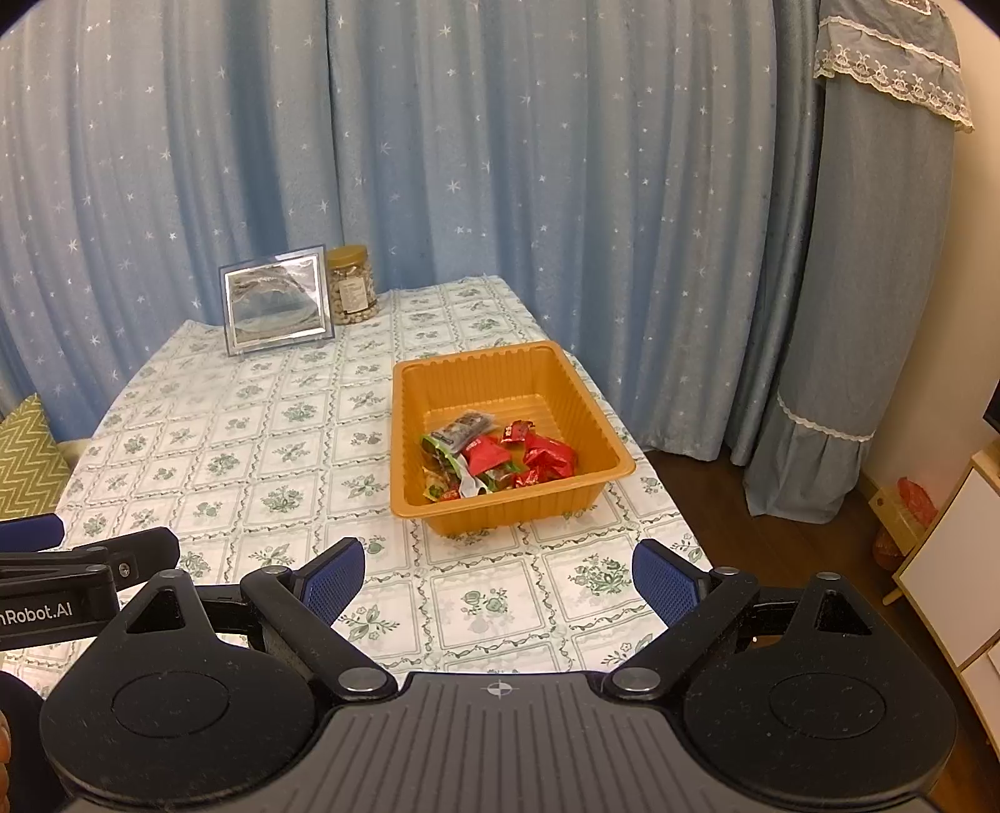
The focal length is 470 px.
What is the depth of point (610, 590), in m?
0.372
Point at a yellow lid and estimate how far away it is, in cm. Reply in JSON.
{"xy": [349, 255], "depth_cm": 80.0}
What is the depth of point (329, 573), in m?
0.102
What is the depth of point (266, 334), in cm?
76.9
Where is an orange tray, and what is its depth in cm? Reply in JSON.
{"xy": [532, 382], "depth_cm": 61.1}
